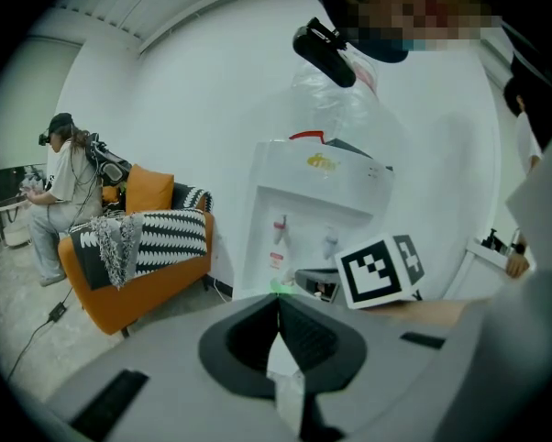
Prompt: Tell me if the dispenser near (317, 221) is nearer to the camera than 0.1 metres.
1: No 2: Yes
Response: 1

Prompt: distance camera the point at (170, 128)
1: 3.327 metres 2: 1.624 metres 3: 6.814 metres 4: 0.793 metres
Response: 4

Prompt: How much distance separates the camera from the point at (377, 180)?
1: 0.217 metres 2: 0.129 metres
Response: 1

Prompt: What distance separates the dispenser near (317, 221) from the point at (359, 326)?
1: 0.255 metres 2: 0.550 metres 3: 0.118 metres
Response: 1

Prompt: How far back from the lens is the point at (329, 248)?
1: 0.405 metres 2: 0.248 metres
Response: 2

